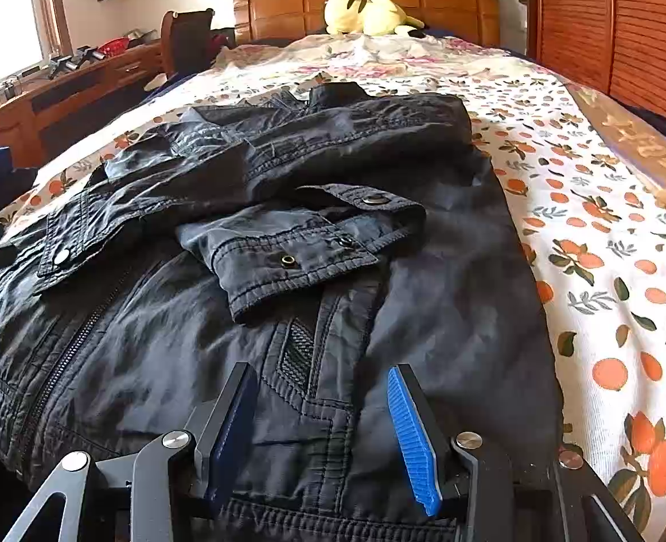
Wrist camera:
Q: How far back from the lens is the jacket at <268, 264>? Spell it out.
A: nineteen centimetres
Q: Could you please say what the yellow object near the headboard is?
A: A plush toy
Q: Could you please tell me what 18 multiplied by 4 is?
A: 18 multiplied by 4 is 72.
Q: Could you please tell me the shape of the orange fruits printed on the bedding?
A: Mostly round
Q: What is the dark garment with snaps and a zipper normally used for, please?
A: It is normally worn over other clothes to keep a person warm or protected from the weather.
